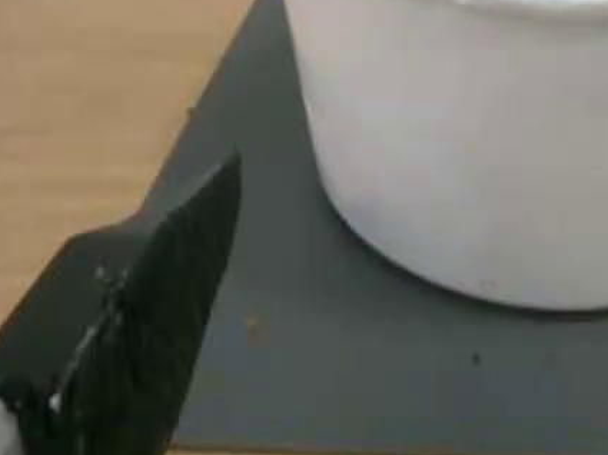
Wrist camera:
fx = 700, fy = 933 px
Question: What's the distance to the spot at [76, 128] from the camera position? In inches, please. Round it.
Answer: 14 inches

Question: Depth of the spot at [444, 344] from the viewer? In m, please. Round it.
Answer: 0.23 meters

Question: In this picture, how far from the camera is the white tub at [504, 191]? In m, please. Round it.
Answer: 0.21 meters

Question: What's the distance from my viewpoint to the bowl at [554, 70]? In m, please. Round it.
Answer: 0.18 meters

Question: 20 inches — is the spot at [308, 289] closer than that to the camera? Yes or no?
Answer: yes

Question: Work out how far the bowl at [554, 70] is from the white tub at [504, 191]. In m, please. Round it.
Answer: 0.04 meters

